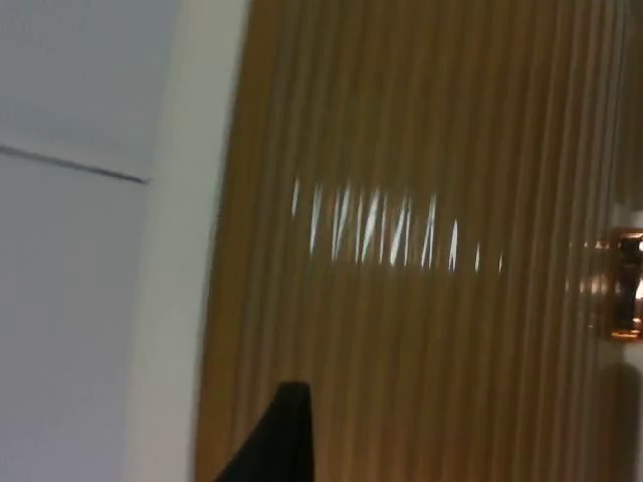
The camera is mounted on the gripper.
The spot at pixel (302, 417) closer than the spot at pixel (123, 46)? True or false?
true
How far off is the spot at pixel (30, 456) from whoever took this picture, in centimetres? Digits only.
47.7
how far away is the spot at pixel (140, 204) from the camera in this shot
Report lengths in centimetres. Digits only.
49.9
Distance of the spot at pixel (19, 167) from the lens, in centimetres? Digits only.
42.2
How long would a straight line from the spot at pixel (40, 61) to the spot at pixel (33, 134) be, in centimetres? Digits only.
4.8
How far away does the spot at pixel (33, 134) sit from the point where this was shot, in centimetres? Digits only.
42.3
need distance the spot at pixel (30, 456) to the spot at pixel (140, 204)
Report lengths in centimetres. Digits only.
21.1
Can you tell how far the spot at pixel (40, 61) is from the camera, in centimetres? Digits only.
41.0
